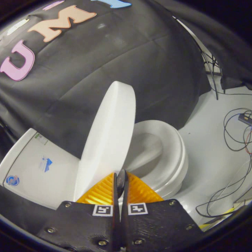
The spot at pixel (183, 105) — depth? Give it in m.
0.692 meters
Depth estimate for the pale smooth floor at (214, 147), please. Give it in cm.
47.2 centimeters
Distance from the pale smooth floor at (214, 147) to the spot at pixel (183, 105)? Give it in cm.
37.0 centimeters
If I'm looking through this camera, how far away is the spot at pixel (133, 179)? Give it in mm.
115 millimeters
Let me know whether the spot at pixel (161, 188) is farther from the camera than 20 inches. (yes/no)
No
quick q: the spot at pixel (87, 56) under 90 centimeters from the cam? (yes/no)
Yes
